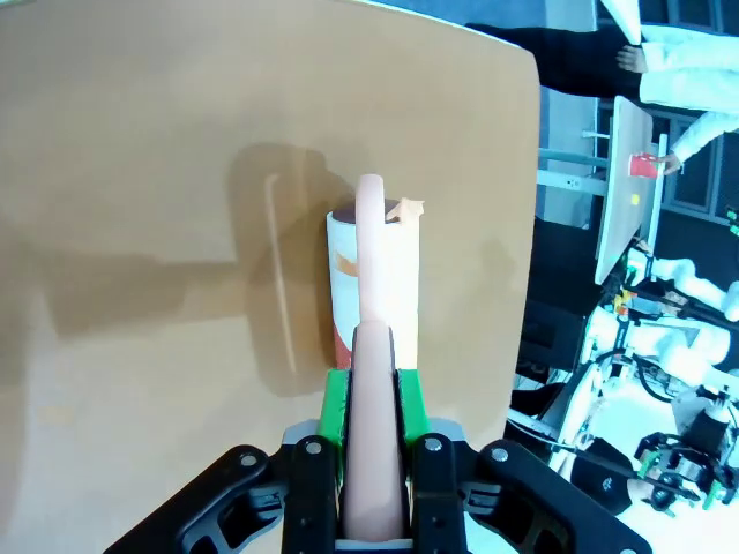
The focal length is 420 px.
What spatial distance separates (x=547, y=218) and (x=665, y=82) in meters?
1.694

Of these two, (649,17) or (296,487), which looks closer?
(296,487)

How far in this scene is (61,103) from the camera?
0.105 m

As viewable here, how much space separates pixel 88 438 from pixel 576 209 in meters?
3.522

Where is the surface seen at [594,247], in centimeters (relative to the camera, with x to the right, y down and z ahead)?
(102.9, -16.4, 172.1)

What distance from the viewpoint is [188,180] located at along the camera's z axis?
15.0 cm

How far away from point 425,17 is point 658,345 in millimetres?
1426

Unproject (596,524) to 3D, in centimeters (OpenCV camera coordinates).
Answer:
(5.0, 5.3, 7.2)

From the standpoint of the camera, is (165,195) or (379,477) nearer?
(379,477)

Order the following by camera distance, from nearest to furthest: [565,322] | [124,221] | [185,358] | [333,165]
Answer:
1. [124,221]
2. [185,358]
3. [333,165]
4. [565,322]

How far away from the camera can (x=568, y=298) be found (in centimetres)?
132.5

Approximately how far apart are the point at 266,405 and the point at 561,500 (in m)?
0.161

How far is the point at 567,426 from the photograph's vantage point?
1441 mm

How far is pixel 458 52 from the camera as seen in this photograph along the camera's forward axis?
0.852 feet

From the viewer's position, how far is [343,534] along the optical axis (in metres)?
0.090

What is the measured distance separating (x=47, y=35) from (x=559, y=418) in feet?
6.119

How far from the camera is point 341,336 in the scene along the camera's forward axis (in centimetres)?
21.5

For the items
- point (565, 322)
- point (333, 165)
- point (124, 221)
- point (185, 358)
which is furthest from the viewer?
point (565, 322)

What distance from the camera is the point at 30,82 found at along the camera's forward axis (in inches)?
3.67

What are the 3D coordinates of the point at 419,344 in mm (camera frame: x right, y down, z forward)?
(38, 45, 308)

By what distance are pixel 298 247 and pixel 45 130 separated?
12.6cm

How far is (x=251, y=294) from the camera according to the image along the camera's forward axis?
0.186 meters

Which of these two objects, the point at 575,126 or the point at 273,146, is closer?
the point at 273,146
